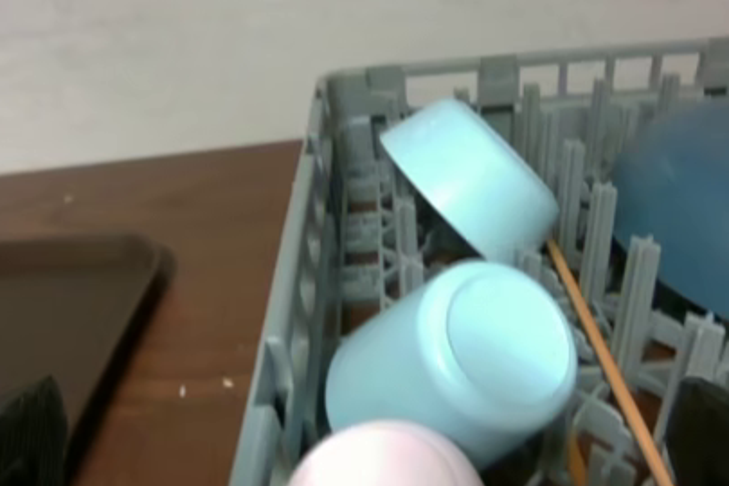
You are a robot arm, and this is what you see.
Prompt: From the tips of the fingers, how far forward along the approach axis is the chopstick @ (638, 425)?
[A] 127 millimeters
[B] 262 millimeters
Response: [A] 127 millimeters

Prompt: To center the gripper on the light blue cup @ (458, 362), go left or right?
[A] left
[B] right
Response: [B] right

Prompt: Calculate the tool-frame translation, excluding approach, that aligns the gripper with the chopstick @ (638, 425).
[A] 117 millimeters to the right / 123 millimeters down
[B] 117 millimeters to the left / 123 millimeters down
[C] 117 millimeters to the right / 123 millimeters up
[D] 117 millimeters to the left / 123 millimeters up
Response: [A] 117 millimeters to the right / 123 millimeters down

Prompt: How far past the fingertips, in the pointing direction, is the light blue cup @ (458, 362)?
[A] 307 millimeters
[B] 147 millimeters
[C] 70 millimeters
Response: [C] 70 millimeters

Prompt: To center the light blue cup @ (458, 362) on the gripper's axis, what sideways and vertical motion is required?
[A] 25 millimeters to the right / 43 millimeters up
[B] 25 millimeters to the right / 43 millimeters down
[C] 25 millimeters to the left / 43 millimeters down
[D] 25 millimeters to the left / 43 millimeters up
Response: [B] 25 millimeters to the right / 43 millimeters down

